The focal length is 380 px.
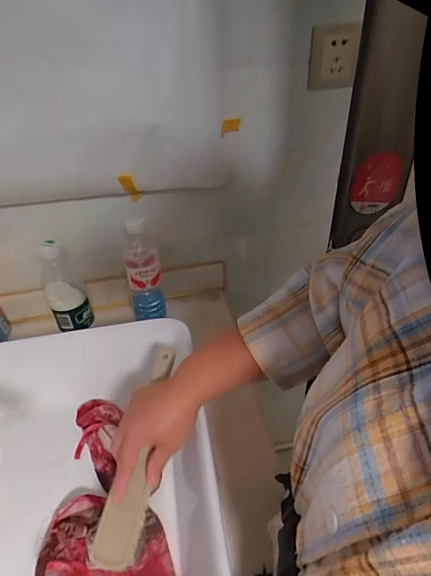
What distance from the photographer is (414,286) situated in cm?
24.3

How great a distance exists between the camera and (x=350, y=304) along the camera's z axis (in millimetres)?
325

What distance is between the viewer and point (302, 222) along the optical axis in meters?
0.81

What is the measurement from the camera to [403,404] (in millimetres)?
206

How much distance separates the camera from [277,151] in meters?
0.72

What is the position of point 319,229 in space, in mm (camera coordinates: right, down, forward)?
(227, -127, 833)

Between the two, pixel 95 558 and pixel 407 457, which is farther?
pixel 95 558

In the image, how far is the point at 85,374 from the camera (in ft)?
1.89

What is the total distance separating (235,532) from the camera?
46.6cm

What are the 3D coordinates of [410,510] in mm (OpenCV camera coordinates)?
(96, 109, 187)

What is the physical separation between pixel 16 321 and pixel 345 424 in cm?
75.1

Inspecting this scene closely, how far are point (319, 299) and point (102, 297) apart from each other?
52.4 centimetres

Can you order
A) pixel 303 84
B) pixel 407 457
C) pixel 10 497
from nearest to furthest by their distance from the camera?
pixel 407 457
pixel 10 497
pixel 303 84

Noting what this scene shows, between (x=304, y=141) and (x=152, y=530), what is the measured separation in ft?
2.18

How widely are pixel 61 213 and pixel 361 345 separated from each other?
640 mm

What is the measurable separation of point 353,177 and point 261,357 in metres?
0.24

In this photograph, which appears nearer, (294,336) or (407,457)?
(407,457)

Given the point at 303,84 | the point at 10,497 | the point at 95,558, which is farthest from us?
the point at 303,84

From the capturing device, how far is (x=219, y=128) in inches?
25.04

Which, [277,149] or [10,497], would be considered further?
[277,149]

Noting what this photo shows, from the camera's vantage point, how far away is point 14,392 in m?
0.57

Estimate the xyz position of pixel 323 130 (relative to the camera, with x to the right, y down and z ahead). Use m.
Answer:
(0.202, -0.292, 0.710)

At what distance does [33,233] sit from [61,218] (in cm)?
6.4
